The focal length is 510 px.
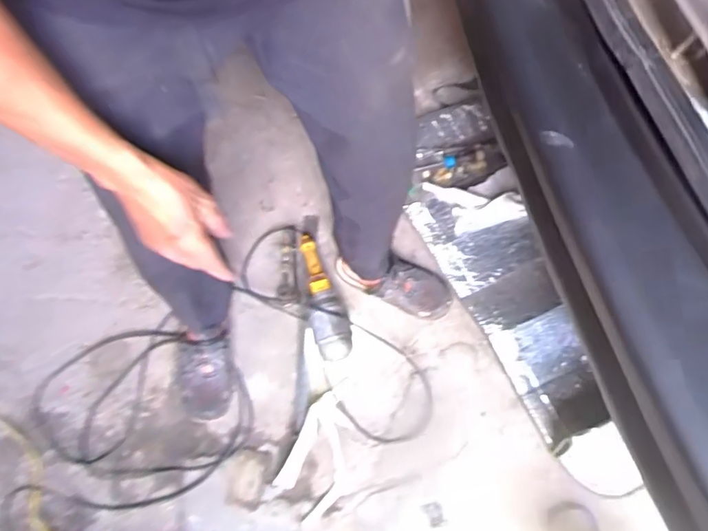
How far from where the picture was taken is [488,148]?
1.259m

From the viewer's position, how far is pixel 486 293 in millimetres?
1118

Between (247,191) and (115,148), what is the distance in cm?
81.5

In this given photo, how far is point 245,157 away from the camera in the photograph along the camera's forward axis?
4.322 ft

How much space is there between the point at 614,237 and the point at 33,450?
1136mm

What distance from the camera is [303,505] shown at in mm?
979

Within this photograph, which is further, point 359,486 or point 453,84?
point 453,84

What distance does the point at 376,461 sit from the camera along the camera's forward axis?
1.001m

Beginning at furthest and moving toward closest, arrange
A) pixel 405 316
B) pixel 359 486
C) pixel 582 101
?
pixel 405 316
pixel 359 486
pixel 582 101

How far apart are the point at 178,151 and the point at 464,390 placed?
75.0 cm

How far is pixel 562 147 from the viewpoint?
0.458m

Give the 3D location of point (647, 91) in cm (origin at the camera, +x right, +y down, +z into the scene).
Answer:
(24.2, -14.3, 41.8)

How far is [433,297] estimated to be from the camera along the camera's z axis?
1117mm

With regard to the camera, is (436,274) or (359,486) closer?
(359,486)

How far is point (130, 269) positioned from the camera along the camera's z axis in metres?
1.161

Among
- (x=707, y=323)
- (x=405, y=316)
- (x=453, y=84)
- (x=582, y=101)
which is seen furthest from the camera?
(x=453, y=84)

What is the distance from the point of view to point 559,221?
18.52 inches

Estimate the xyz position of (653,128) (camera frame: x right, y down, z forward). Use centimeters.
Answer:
(24.5, -11.3, 41.5)

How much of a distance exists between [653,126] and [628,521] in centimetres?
85.8

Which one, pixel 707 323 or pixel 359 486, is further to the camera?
pixel 359 486

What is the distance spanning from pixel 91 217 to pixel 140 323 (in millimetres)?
452

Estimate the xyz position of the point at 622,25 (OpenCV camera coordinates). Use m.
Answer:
(0.239, -0.214, 0.451)

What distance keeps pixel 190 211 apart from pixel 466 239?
30.92 inches
